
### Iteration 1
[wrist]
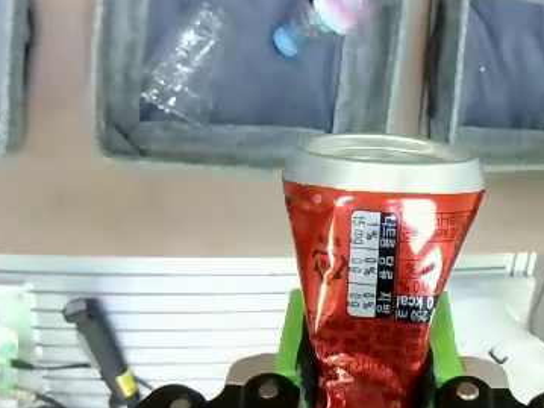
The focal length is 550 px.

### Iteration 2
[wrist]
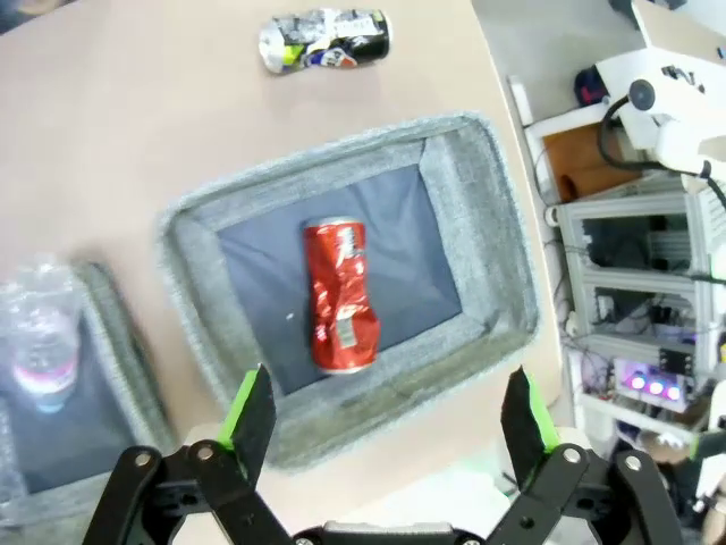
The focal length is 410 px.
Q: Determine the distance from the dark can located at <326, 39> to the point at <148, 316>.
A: 0.282 meters
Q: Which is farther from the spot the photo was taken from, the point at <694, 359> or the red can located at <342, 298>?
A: The point at <694, 359>
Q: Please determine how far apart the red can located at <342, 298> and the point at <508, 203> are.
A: 0.166 meters
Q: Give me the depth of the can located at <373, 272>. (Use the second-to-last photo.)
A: 0.108 meters
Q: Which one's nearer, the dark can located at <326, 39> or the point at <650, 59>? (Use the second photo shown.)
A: The dark can located at <326, 39>
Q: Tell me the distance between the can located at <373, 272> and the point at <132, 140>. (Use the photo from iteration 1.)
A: 0.481 meters
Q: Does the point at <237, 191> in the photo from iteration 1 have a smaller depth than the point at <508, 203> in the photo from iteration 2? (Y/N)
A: N
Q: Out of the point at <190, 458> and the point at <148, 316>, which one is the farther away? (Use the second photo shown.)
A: The point at <148, 316>
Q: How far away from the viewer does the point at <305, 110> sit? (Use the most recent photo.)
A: 0.352 meters
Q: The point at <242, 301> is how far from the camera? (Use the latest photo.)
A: 0.340 meters
